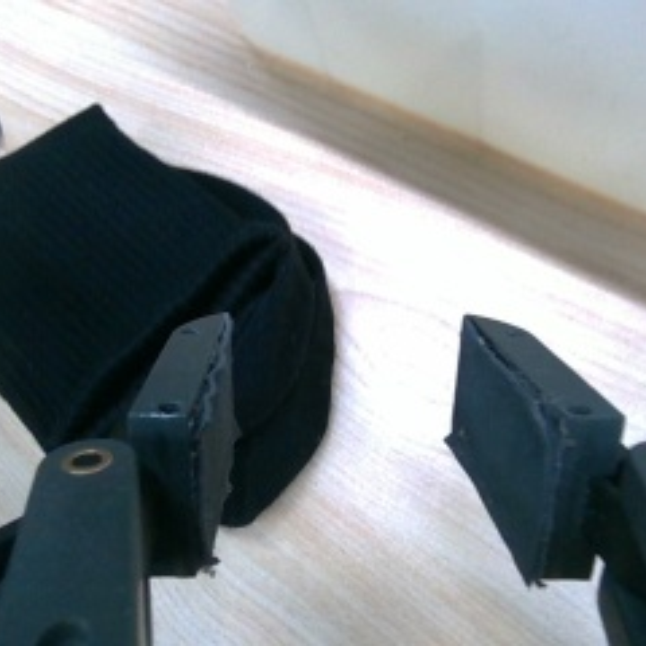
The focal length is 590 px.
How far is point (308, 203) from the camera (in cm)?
18.6
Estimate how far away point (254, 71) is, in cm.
21.4
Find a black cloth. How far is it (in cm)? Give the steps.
Position in the image: (60, 251)
Opposite edges: (21, 415), (233, 186)
Span in pixels = √((233 - 21)² + (415 - 186)²) = 312 px
True span ≈ 8.9 cm
Distance = focal length × true span / span in pixels = 590 × 8.9 / 312 = 16.8 cm
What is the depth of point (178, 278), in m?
0.162
